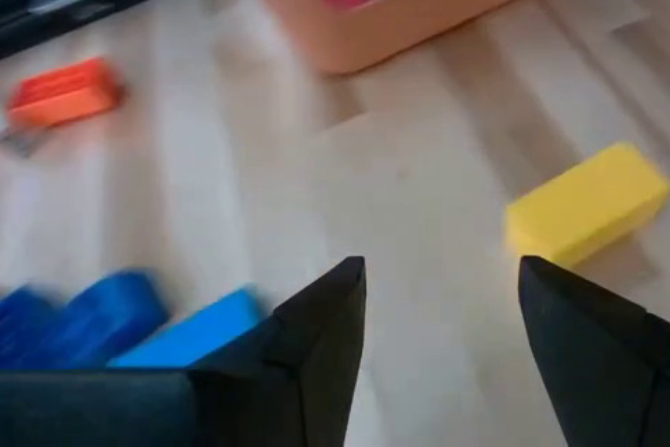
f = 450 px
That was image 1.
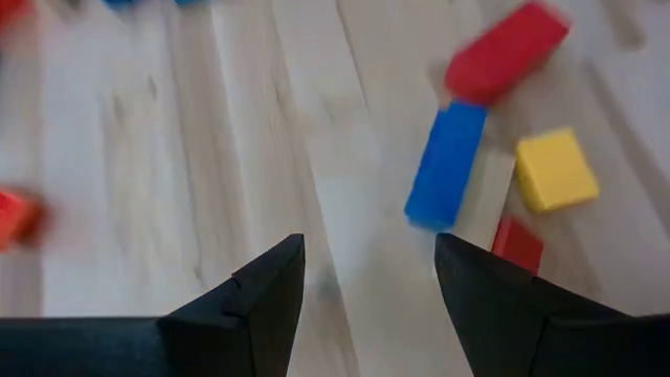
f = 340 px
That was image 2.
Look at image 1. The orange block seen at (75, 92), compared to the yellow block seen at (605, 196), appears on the left side in the image.
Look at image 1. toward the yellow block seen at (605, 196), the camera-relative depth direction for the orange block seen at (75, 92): closer
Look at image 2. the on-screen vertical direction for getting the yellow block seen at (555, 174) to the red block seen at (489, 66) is up
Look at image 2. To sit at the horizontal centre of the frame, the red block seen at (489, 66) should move left.
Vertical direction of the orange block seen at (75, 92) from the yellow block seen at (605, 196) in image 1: up
